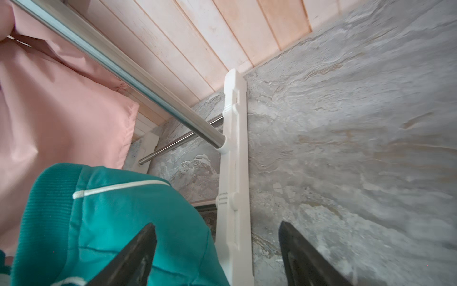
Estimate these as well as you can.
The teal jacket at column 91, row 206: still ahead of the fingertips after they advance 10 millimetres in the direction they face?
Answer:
Yes.
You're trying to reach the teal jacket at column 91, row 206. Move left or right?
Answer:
Left.
